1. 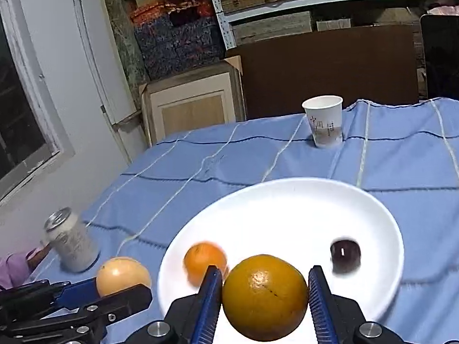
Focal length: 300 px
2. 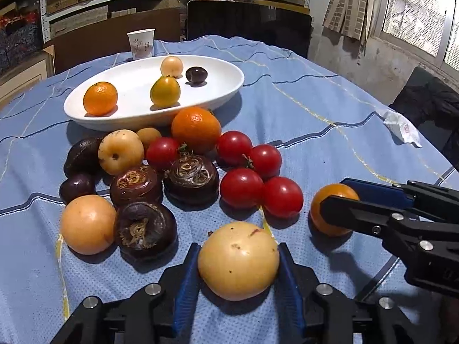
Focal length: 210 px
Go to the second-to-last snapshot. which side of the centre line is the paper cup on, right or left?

Right.

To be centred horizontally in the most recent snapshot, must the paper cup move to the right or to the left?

Right.

